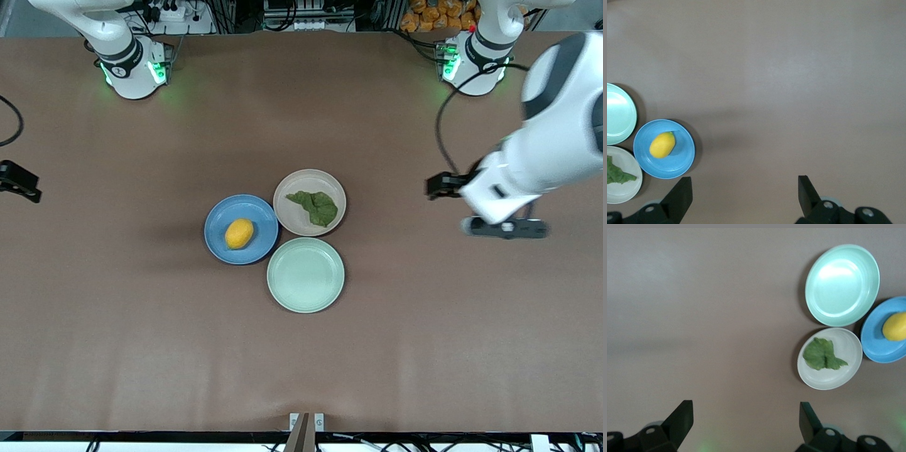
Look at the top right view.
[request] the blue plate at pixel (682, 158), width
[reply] 0.200 metres
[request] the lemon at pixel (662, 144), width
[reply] 0.083 metres
